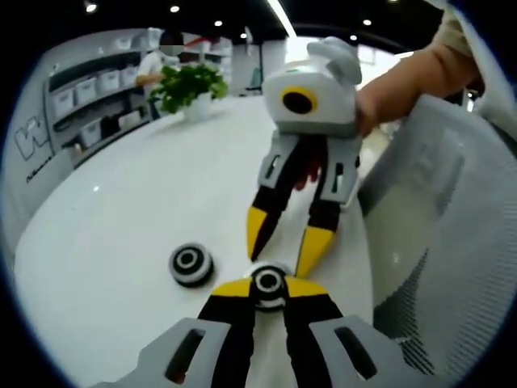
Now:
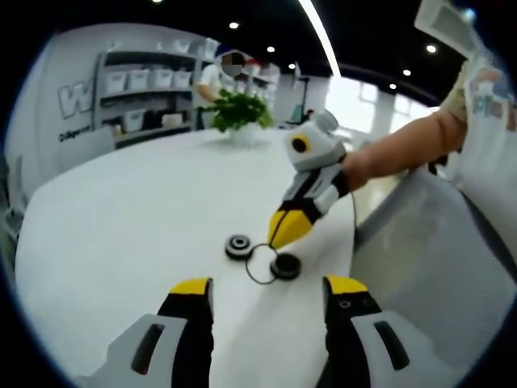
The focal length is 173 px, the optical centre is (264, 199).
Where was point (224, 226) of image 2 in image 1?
[172, 232]
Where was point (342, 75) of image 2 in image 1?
[298, 35]
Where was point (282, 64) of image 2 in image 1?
[233, 35]
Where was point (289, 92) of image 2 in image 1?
[244, 60]
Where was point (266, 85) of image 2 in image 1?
[219, 59]
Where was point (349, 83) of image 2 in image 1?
[306, 41]
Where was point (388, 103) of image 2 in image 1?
[351, 54]
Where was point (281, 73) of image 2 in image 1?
[233, 44]
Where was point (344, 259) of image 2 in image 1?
[356, 242]
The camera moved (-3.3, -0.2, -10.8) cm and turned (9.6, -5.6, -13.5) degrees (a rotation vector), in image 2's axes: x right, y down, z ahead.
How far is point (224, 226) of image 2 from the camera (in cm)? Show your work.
In image 1: (172, 232)
Lens distortion: too large to triangulate
Depth ≈ 30.0 cm
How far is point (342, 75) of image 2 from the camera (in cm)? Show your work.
In image 1: (298, 35)
Lens distortion: too large to triangulate
Depth ≈ 363.5 cm
